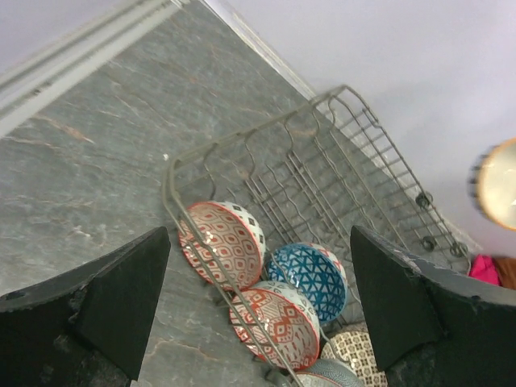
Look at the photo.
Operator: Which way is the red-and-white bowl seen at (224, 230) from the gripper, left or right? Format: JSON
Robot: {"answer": "left"}
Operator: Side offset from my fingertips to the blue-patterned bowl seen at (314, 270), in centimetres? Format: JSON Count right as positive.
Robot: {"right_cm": 7.1}
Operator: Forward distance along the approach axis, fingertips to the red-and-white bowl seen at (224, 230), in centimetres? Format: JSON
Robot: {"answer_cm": 12.3}
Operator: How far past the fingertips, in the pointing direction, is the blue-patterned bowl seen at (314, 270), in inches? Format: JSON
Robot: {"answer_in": 4.1}
